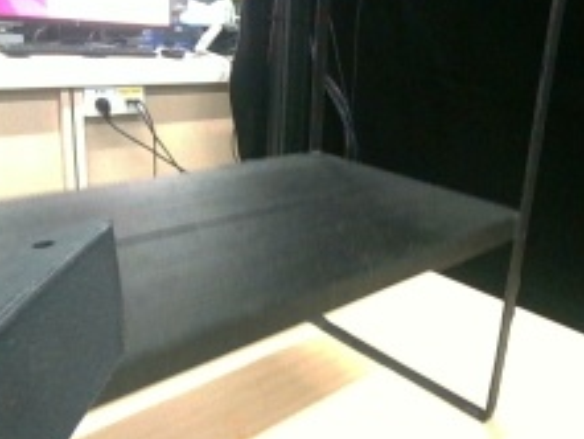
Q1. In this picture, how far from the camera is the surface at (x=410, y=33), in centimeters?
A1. About 139.4 cm from the camera.

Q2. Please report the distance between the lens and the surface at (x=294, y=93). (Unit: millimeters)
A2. Around 1642 mm.

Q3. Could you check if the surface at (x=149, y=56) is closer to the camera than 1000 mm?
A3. No.

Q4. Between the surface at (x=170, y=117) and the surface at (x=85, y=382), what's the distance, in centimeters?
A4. They're about 185.3 cm apart.

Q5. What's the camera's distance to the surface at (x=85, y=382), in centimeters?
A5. Close to 8.8 cm.

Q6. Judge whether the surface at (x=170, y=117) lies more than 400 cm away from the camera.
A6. No.

